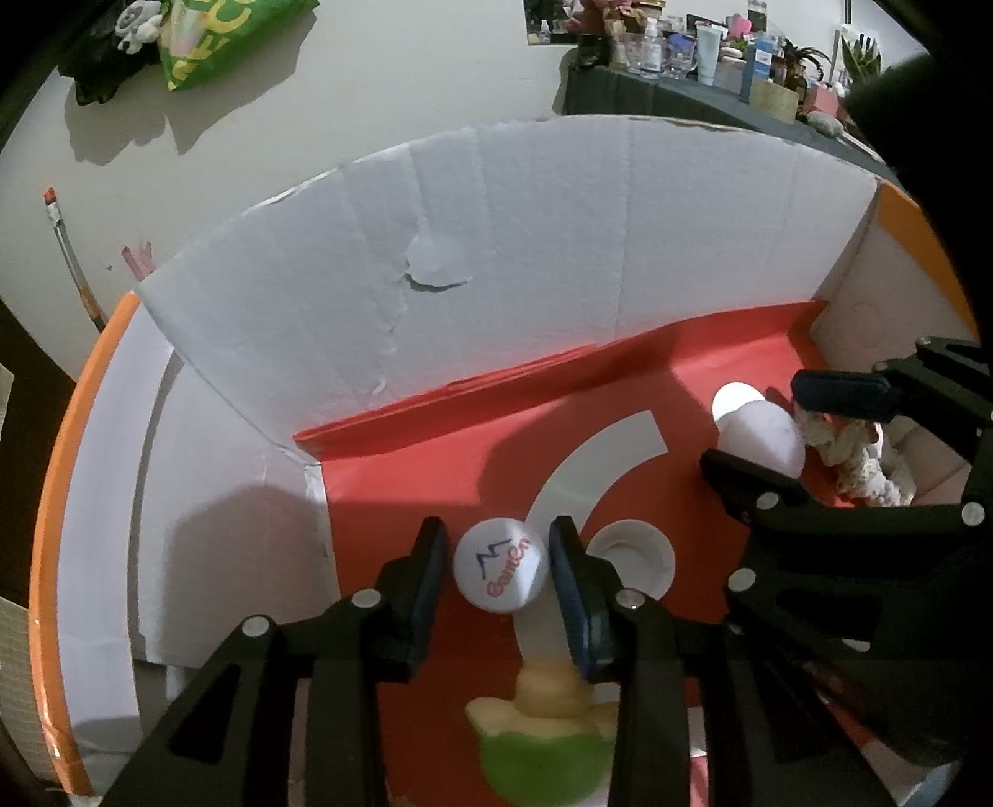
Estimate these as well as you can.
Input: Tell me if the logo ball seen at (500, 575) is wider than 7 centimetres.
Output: no
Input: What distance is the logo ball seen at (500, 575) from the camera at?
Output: 10.6 centimetres
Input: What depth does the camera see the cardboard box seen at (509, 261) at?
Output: 9.7 centimetres
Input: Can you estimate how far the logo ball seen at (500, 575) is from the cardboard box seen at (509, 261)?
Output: 8.9 centimetres
